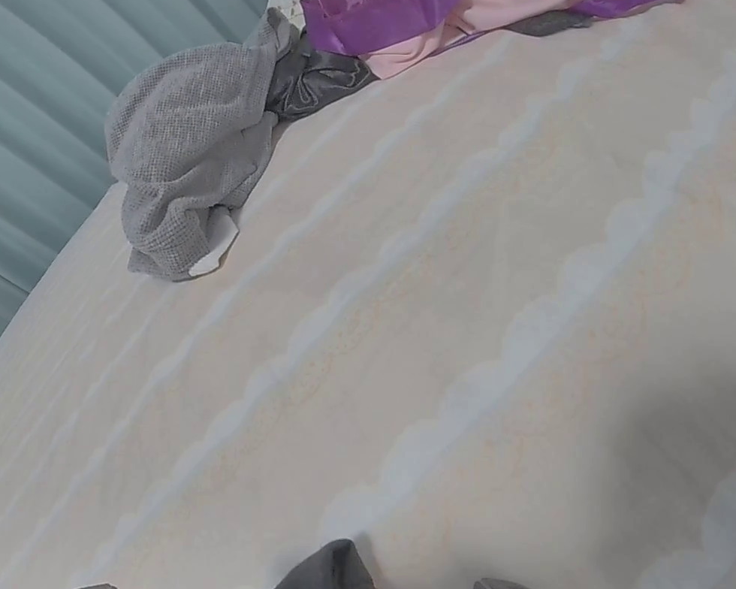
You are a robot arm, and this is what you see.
Point (581,499) vs point (162,301), which is nearer the lens? Return JSON.
Answer:
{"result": "point (581,499)"}
Check if point (390,127) is closer to camera than point (242,444). Return JSON.
Answer:
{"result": false}
At what distance from the camera does point (138,440) appear in millimeters? A rough figure will do. Return JSON.
Answer:
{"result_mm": 188}
Could you estimate how far point (588,487) is from the camera in millimeters? A rough figure will do. Return JSON.
Answer:
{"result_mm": 89}
